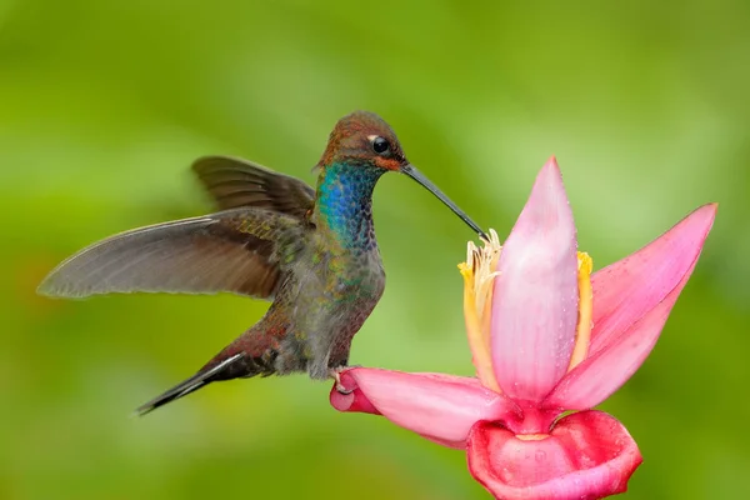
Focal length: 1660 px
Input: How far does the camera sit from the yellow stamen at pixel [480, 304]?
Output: 0.461 m
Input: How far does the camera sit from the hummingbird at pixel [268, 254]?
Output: 0.475 m
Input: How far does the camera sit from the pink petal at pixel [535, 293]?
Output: 0.422 m
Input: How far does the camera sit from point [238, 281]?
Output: 0.476 m
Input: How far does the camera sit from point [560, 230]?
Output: 0.423 m
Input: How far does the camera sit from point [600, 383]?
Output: 0.407 m
